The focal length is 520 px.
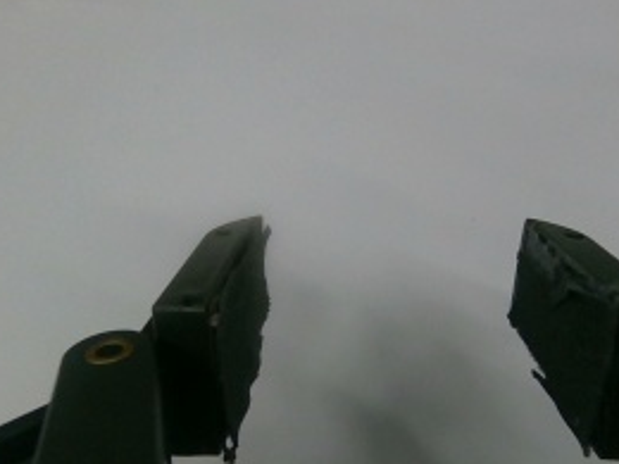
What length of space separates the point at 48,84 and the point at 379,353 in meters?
0.172

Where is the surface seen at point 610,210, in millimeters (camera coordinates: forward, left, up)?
(176, -106, 7)

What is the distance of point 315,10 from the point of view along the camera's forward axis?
9.74 inches

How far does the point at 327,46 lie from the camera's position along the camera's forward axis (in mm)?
231

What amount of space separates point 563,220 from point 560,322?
0.106 m

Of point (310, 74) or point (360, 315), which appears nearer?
point (360, 315)

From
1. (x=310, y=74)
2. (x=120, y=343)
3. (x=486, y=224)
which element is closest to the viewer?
(x=120, y=343)

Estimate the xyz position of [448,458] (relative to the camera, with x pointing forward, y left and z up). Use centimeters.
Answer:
(13.0, -3.6, -5.8)

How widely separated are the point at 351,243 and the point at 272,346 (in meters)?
0.043

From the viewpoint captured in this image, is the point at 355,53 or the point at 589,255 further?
the point at 355,53

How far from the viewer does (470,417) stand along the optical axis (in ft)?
0.445

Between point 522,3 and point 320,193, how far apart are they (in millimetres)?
159

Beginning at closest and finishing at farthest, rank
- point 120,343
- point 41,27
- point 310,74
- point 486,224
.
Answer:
1. point 120,343
2. point 486,224
3. point 310,74
4. point 41,27

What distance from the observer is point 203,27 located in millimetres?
240

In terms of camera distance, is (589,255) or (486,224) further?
(486,224)

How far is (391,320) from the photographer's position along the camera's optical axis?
0.153 metres

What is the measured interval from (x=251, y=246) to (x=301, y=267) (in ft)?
0.241

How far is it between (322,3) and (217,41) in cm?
5.7

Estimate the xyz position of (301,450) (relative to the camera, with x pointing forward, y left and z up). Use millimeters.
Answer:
(132, 2, -56)

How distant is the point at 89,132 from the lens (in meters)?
0.201

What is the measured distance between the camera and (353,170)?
18.8 cm

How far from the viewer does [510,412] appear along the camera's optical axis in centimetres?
13.6

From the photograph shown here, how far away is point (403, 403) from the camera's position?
0.138 meters
